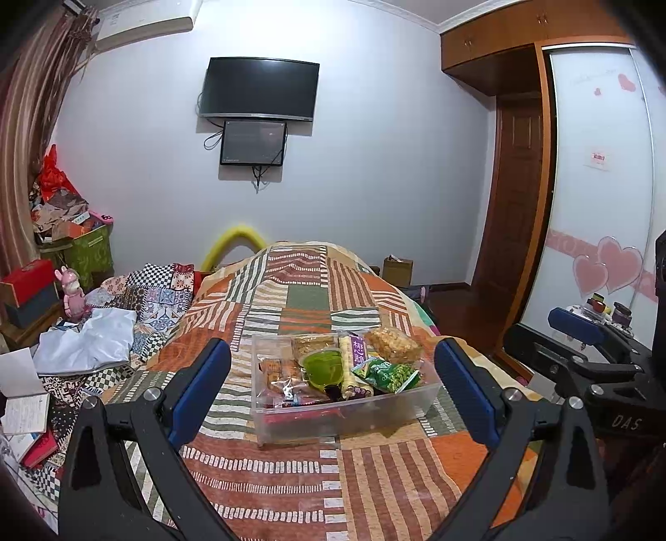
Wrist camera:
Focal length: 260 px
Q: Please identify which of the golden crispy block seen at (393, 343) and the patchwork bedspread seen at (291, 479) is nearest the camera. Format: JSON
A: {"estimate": "patchwork bedspread"}
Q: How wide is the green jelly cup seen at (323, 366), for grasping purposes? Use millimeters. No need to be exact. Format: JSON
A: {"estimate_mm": 50}
